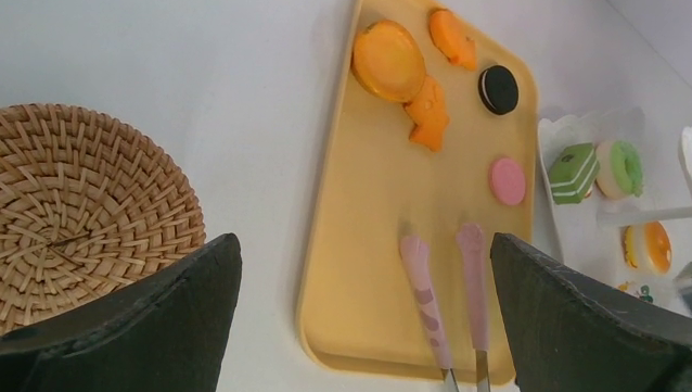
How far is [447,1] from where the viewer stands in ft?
1.410

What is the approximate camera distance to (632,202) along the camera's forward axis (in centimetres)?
55.5

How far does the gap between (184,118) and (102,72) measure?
4.9 cm

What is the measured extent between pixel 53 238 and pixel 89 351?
103 millimetres

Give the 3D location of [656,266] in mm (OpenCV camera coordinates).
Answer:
(360, 82, 518)

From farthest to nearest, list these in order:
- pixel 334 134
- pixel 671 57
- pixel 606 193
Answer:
1. pixel 671 57
2. pixel 606 193
3. pixel 334 134

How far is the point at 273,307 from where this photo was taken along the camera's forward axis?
0.294m

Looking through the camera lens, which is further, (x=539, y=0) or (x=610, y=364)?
(x=539, y=0)

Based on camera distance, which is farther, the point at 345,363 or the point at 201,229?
the point at 345,363

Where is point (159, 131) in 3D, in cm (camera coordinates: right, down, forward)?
(-10.7, -3.7, 27.4)

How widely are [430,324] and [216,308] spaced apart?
258 mm

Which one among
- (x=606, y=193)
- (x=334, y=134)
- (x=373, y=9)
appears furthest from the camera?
(x=606, y=193)

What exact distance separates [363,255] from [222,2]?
0.196 m

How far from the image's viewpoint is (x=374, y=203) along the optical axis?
1.143ft

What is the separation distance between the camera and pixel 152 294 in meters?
0.098

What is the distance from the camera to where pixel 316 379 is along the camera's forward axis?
0.302m

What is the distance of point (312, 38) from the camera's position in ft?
1.121

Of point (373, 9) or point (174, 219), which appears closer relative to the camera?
point (174, 219)

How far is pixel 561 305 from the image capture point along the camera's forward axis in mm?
95

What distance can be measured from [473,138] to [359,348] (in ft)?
0.697

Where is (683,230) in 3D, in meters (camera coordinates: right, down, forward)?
(0.478, 0.049, 0.630)

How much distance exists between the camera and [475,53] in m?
0.434

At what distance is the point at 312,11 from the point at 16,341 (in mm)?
316
